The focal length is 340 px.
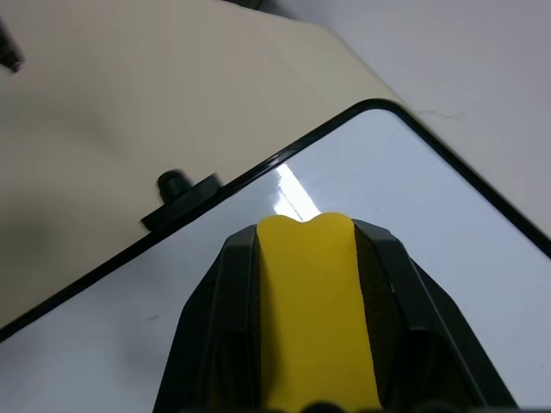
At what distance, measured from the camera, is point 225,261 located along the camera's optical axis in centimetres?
7.8

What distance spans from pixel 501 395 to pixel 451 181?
82 mm

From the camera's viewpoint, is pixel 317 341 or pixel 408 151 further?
pixel 408 151

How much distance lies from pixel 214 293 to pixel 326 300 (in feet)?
0.10

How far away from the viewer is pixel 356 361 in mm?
78

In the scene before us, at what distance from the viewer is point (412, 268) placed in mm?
74

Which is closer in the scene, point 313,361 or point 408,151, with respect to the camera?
point 313,361

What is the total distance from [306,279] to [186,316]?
0.03 meters

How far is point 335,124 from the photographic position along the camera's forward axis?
0.14m

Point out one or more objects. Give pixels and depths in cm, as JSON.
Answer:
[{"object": "yellow eraser", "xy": [312, 301], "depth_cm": 8.6}]

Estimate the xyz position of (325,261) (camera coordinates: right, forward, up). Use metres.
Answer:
(0.015, 0.092, -0.015)

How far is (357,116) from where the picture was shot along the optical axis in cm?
13.7

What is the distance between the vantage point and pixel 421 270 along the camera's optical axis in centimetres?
7.6

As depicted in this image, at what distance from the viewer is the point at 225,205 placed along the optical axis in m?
0.13

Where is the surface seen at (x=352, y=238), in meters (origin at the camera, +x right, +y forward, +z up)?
(0.023, 0.095, -0.009)

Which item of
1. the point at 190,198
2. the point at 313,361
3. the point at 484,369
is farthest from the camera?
the point at 190,198

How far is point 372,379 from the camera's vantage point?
0.249ft

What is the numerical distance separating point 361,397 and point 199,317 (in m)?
0.04
